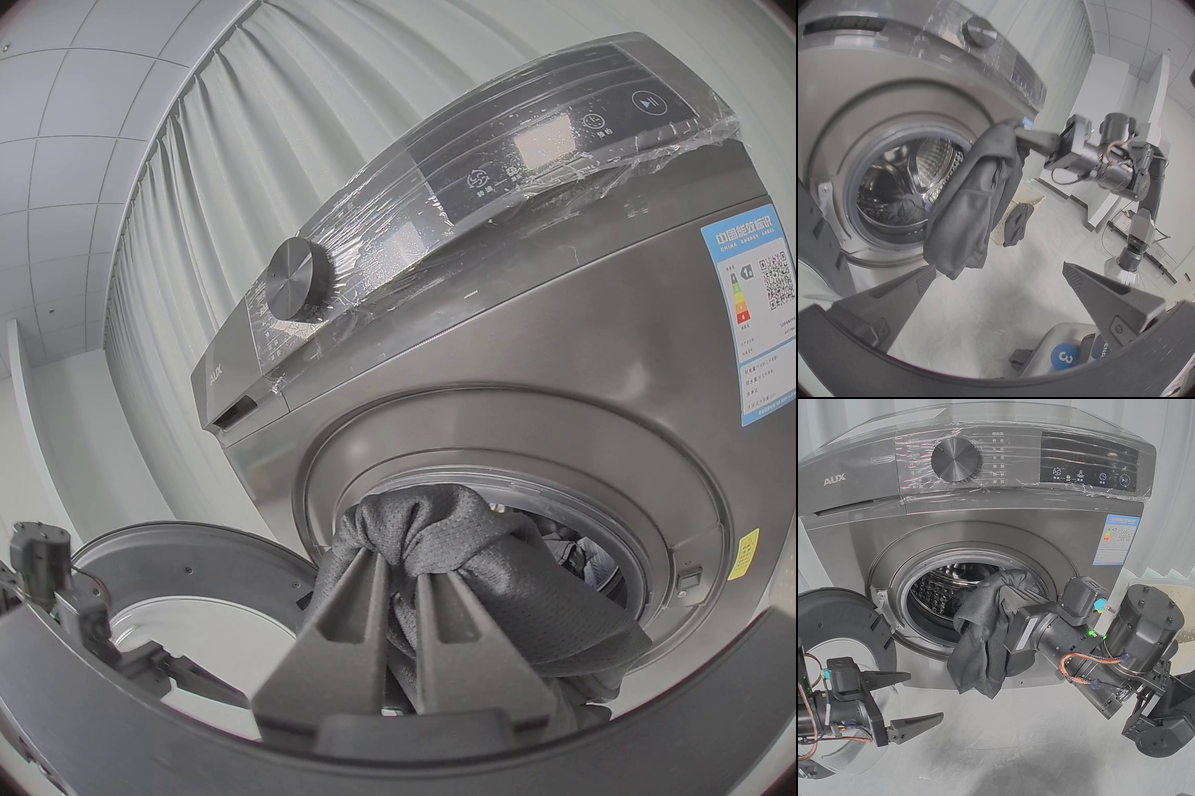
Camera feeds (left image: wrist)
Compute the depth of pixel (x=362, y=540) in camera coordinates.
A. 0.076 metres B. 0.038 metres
A
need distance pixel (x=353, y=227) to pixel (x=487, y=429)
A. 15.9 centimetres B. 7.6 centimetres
A
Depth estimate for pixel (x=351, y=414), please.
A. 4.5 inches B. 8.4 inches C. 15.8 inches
B
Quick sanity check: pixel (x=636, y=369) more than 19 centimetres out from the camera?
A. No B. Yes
A
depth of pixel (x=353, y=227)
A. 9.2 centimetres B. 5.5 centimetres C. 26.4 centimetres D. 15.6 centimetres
D
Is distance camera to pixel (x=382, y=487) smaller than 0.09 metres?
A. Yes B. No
B
